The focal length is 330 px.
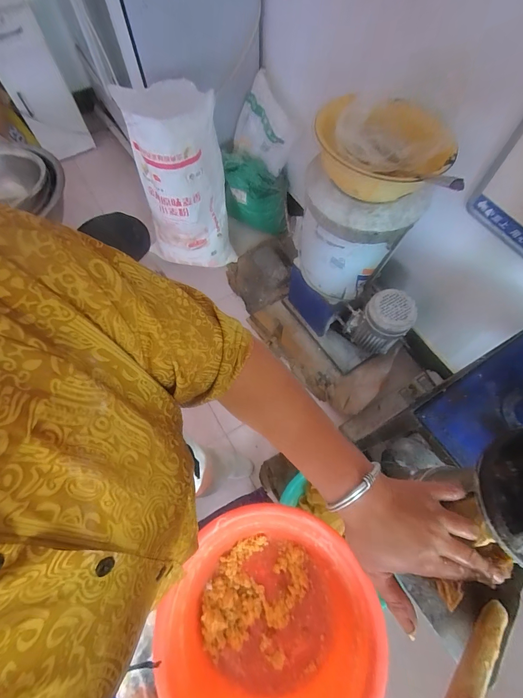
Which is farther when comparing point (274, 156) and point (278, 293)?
point (278, 293)

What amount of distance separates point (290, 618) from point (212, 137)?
1.450 metres

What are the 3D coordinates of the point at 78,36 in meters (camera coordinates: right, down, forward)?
(-0.909, -1.541, 1.637)

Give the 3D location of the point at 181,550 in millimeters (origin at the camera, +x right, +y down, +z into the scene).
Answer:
(-109, 272, 440)

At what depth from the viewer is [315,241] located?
1064 mm

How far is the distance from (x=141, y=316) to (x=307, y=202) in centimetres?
86.2

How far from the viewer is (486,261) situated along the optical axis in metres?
1.009

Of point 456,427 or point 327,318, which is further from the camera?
point 327,318

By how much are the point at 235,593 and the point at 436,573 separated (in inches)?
24.30

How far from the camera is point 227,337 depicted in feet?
1.135

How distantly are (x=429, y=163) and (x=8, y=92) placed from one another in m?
2.026

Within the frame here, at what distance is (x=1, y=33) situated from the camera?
57.67 inches

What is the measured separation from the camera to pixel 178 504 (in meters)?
0.280

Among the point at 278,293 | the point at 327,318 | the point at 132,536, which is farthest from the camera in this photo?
the point at 278,293

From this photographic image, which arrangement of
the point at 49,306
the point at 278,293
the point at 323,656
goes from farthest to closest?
1. the point at 278,293
2. the point at 323,656
3. the point at 49,306

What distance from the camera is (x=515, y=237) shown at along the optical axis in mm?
877

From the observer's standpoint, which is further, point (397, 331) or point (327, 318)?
point (327, 318)

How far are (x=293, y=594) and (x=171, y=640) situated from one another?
286 mm

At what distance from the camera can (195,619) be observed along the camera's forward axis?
0.714 metres

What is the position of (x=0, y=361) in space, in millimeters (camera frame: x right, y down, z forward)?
(-143, 7, 178)

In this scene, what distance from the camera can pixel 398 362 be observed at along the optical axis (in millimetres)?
1500

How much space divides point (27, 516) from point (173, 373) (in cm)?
15.7

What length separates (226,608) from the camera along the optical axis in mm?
746
